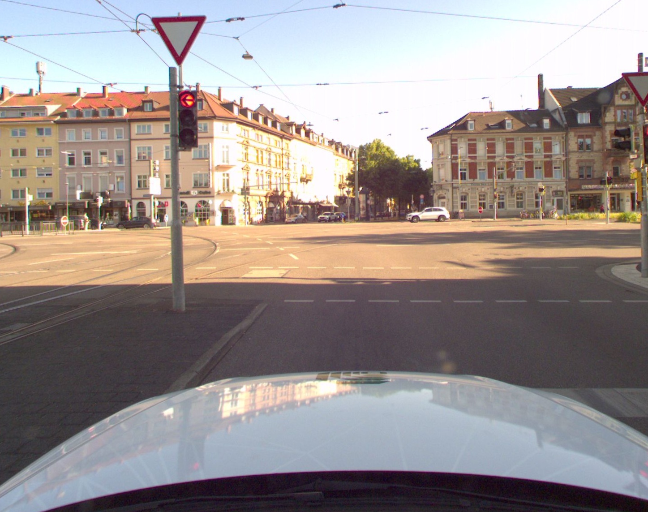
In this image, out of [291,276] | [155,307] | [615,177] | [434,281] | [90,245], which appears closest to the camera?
[155,307]

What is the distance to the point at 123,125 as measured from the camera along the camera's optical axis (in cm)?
5825

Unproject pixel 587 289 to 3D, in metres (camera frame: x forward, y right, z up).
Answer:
(7.79, 4.83, -0.60)

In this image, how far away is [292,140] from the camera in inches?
2989

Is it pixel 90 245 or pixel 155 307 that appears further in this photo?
pixel 90 245

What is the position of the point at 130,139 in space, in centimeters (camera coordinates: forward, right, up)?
(5837, -2576, 1556)

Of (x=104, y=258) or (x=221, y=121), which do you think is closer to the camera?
(x=104, y=258)

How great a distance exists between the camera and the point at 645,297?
706cm

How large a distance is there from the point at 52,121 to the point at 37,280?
59.7 meters

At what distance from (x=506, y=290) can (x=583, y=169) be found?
58014 mm

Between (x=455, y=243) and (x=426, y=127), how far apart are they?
7.61 metres

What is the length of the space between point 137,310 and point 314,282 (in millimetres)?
3323

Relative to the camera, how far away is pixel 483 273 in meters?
9.59

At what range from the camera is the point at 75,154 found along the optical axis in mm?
59049

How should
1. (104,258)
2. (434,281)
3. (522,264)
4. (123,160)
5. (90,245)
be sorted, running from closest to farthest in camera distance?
(434,281), (522,264), (104,258), (90,245), (123,160)

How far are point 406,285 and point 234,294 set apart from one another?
319cm

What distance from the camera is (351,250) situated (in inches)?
599

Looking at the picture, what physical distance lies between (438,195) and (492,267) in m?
49.3

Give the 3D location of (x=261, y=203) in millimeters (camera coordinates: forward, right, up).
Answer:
(67297, -9509, 8101)

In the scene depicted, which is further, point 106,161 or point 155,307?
point 106,161

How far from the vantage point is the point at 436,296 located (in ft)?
24.0

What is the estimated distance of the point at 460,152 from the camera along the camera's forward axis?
2190 inches

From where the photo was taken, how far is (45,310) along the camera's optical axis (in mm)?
6844
